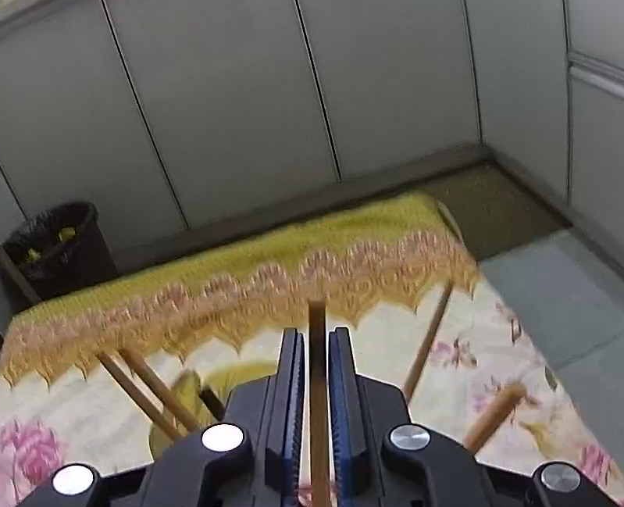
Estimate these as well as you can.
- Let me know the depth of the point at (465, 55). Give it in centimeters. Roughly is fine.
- 109 cm
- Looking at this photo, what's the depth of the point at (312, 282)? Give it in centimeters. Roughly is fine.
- 55 cm
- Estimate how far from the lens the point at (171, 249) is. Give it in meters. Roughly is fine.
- 1.20 m
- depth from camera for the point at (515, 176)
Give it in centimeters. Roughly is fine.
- 119 cm
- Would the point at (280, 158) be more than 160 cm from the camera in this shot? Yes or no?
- no
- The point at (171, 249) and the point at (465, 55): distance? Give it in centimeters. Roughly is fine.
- 90 cm
